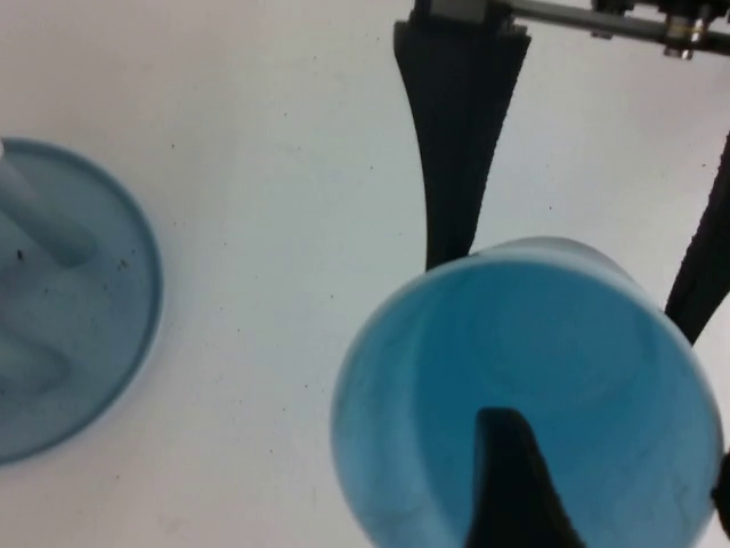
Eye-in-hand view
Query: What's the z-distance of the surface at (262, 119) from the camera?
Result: ~19 inches
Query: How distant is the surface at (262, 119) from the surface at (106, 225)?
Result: ~5 inches
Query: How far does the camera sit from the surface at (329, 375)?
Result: ~17 inches
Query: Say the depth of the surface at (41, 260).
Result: ~17 inches
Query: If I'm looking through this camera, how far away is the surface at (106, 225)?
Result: ~17 inches
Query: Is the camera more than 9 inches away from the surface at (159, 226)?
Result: yes
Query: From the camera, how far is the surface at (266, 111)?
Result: ~19 inches
